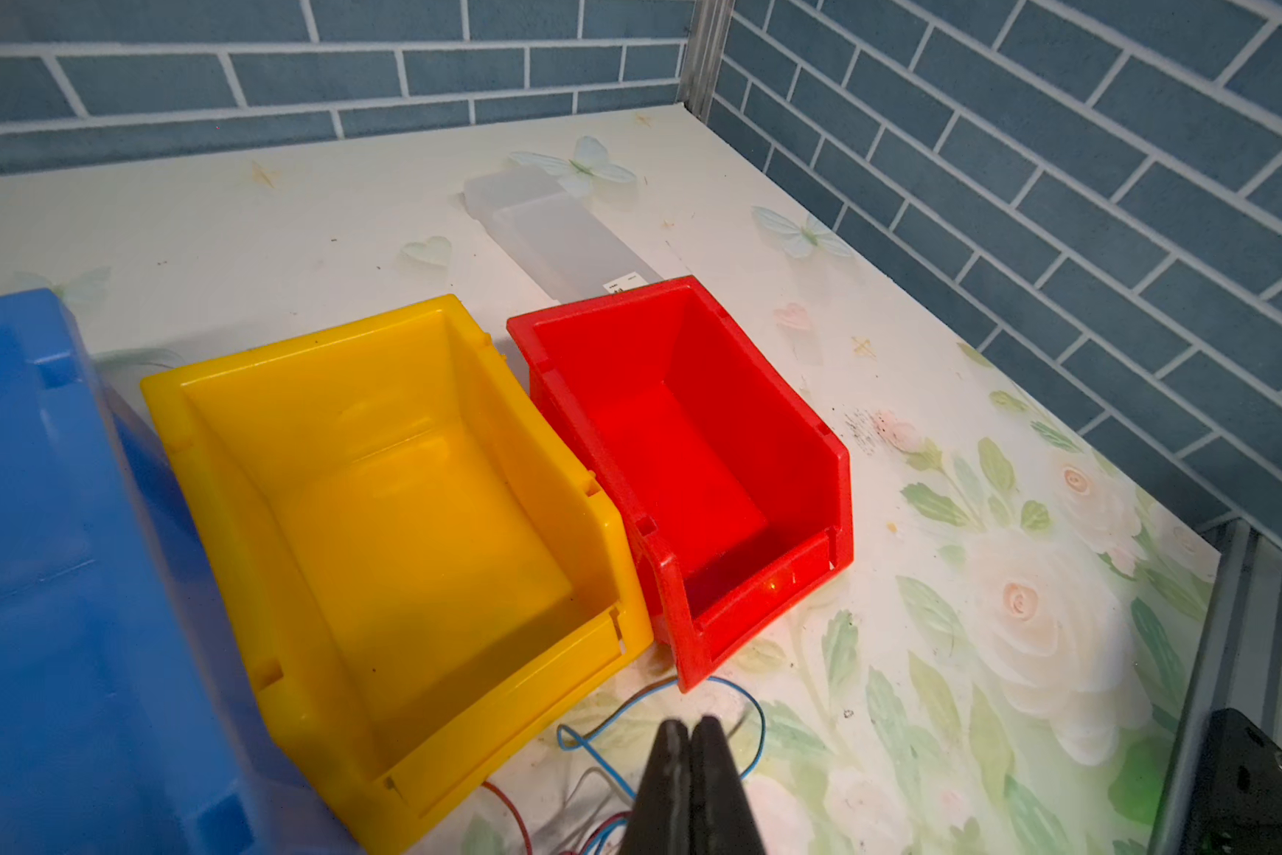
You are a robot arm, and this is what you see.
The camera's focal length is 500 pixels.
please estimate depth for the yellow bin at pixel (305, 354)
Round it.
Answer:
21 cm
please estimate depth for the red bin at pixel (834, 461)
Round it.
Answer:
25 cm
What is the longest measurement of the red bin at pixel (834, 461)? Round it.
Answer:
18 cm
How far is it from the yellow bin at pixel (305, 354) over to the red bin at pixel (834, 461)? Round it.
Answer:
24 cm
